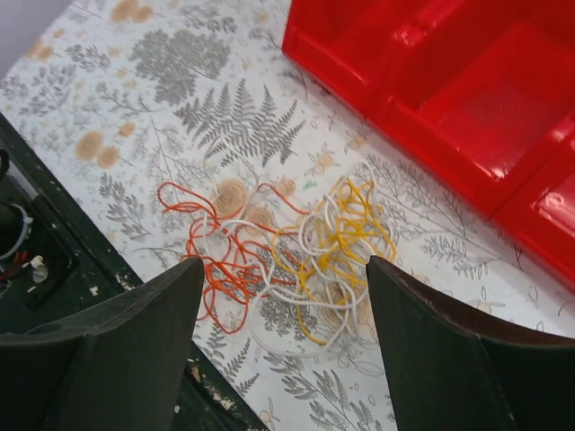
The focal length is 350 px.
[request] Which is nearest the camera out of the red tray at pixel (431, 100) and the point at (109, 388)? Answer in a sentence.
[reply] For the red tray at pixel (431, 100) versus the point at (109, 388), closer to the camera is the point at (109, 388).
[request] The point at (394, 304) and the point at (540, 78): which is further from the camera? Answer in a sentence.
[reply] As for the point at (394, 304) and the point at (540, 78), the farther away is the point at (540, 78).
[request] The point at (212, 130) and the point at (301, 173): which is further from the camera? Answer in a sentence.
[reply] Checking the point at (212, 130) against the point at (301, 173), the farther from the camera turns out to be the point at (212, 130).
